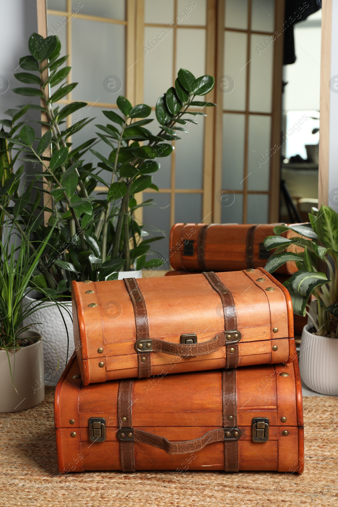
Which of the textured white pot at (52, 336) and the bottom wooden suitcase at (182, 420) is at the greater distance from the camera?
the textured white pot
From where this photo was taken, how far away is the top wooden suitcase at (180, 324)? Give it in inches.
41.0 inches
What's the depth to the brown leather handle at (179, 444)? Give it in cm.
101.4 centimetres
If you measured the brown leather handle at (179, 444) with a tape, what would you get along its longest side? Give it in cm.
19.9 centimetres
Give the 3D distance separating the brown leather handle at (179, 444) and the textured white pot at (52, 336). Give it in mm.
500 millimetres
